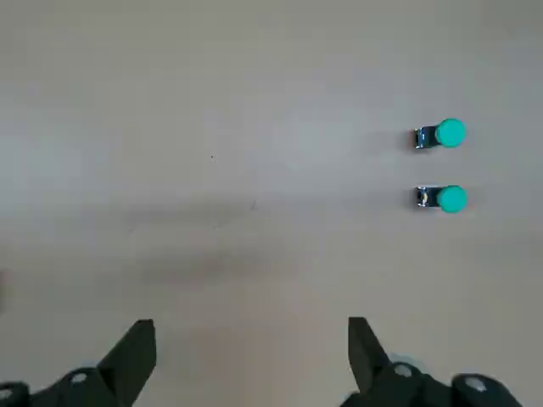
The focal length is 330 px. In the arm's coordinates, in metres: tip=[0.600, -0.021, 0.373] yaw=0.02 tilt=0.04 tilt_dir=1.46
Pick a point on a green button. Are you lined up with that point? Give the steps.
Green button: pixel (451, 131)
Where the gripper would land: (266, 222)
Offset right in the picture ≈ 0.245 m
Offset up in the picture ≈ 0.127 m
Picture right, in the arm's axes = (cos(yaw), sin(yaw)) = (cos(0.02), sin(0.02)) = (1.000, 0.020)
Picture up, in the arm's axes = (-sin(yaw), cos(yaw)) = (-0.020, 1.000)
Move = offset right × picture right + offset up × picture up = 0.245 × (1.000, 0.020) + 0.127 × (-0.020, 1.000) = (0.242, 0.132) m
Target = tip + move = (0.600, -0.021) + (0.242, 0.132) = (0.842, 0.111) m
Length of the move = √(0.242² + 0.132²) = 0.276 m
Lined up (within 0.02 m)? 0.276 ≥ 0.02, so no
